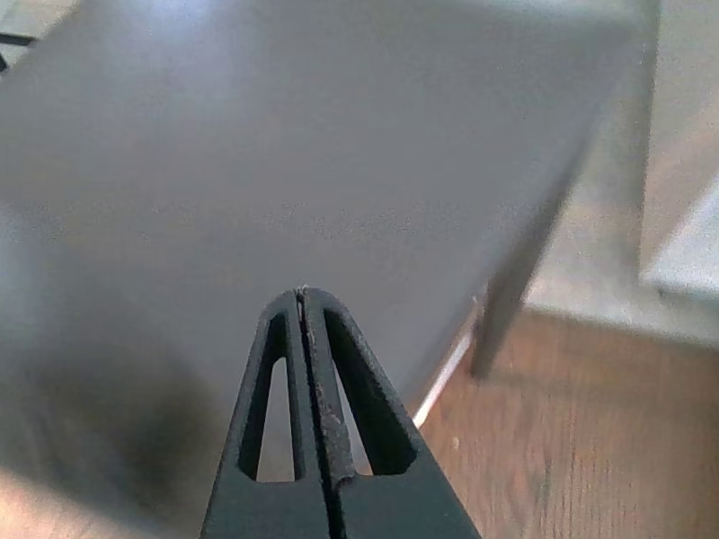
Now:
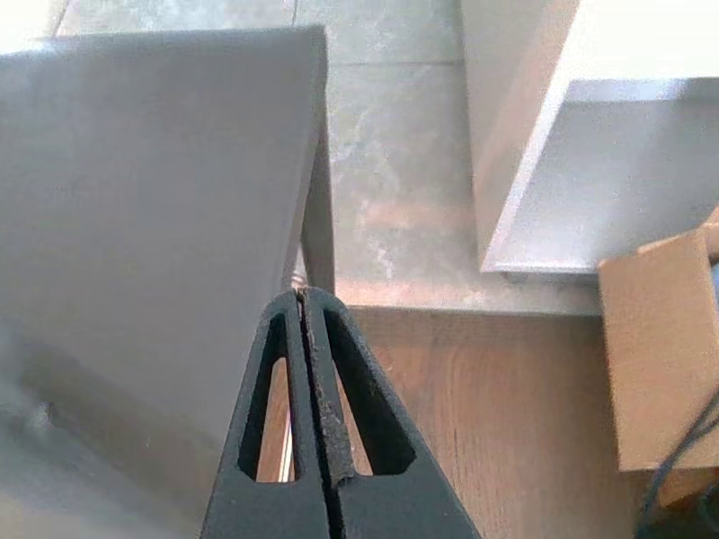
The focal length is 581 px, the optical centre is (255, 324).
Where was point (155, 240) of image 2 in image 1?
[347, 156]
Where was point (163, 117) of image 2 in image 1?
[367, 32]
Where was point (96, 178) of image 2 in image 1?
[289, 85]
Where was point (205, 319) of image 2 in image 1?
[396, 245]
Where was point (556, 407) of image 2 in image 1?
[698, 444]
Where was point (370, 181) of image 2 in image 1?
hidden
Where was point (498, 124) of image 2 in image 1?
[701, 116]
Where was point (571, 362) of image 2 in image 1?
out of view
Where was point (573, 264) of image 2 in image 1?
out of view
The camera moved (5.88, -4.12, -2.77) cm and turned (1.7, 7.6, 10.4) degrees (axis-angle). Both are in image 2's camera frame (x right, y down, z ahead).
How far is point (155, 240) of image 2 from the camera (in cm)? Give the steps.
Match in image 1: (347, 156)
Lens distortion: small
Corrected for the turn = (347, 156) rotated by (-1.7, -7.6, -10.4) degrees = (240, 169)
Disparity in x = 240 − 155 = 85 px
Pixels from centre = 240 − 255 = -15 px
Depth = (focal length × move right − pixels from centre × move ahead) ÷ disparity = (581 × 5.88 − (-15) × (-2.77)) ÷ 85 = (3416.28 − 41.55) ÷ 85 = 3374.73 ÷ 85 = 39.7 cm
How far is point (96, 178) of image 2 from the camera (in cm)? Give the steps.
Match in image 1: (289, 85)
Lens distortion: small
Corrected for the turn = (289, 85) rotated by (-1.7, -7.6, -10.4) degrees = (170, 108)
Disparity in x = 170 − 96 = 74 px
Pixels from centre = 170 − 255 = -85 px
Depth = (focal length × move right − pixels from centre × move ahead) ÷ disparity = (581 × 5.88 − (-85) × (-2.77)) ÷ 74 = (3416.28 − 235.45) ÷ 74 = 3180.83 ÷ 74 = 43.0 cm
